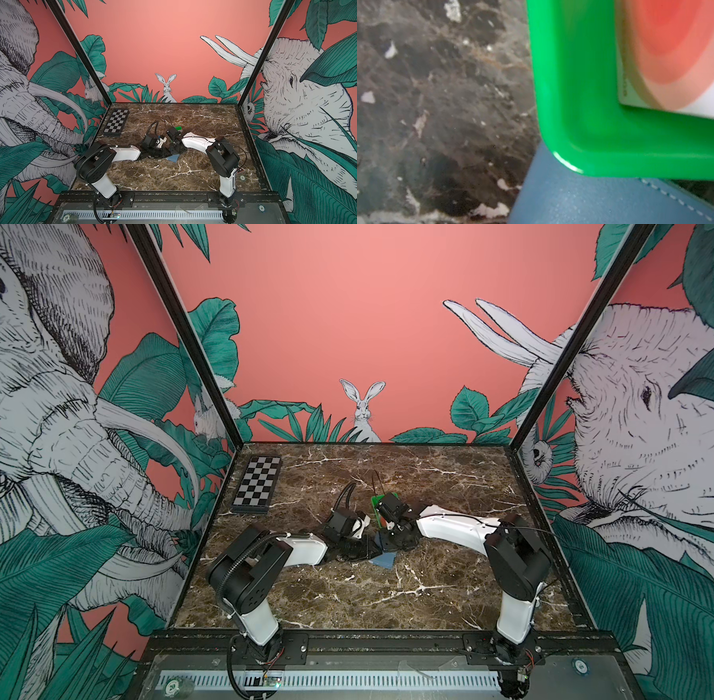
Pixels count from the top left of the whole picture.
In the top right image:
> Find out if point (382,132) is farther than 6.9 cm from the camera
Yes
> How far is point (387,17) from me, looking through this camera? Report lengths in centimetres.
~13.1 cm
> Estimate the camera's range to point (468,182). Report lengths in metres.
~0.126 m
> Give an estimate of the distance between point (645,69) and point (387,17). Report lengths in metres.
~0.097 m
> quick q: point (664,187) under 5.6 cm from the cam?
No
